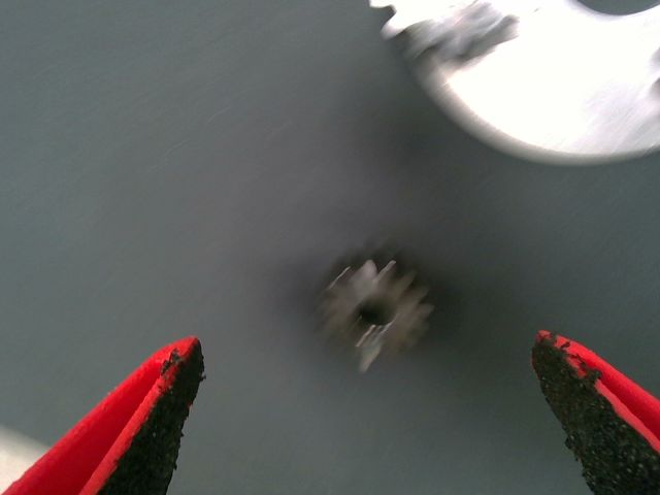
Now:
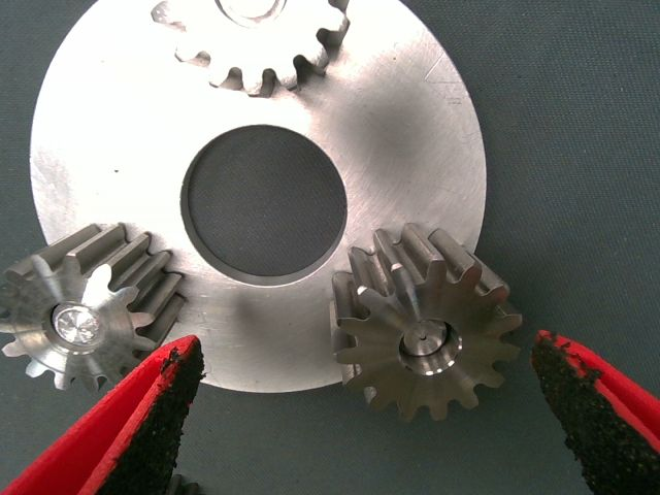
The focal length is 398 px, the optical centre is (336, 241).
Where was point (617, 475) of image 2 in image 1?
on the gripper
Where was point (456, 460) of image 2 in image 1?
[638, 300]
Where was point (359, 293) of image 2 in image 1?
moved
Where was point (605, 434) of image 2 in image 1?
on the gripper
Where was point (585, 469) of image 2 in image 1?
on the gripper
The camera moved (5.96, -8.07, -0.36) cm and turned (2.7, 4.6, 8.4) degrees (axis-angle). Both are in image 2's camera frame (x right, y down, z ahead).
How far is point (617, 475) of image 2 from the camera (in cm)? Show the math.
Match in image 1: it moves with the camera, so can't triangulate
Depth ≈ 6.9 cm
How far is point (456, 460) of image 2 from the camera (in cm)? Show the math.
Match in image 1: (638, 300)
Lens distortion: small
Without the rotation = (638, 300) rotated by (-2.7, -4.6, -8.4) degrees = (598, 275)
Shift in y = 275 - 460 = -185 px
Pixels from centre = 275 - 241 = 34 px
Depth = (focal length · move down - pixels from centre · move ahead) / shift = (398 · (-8.07) - 34 · (-0.36)) / (-185) = (-3211.86 - (-12.24)) / (-185) = -3199.62 / (-185) = 17.3 cm
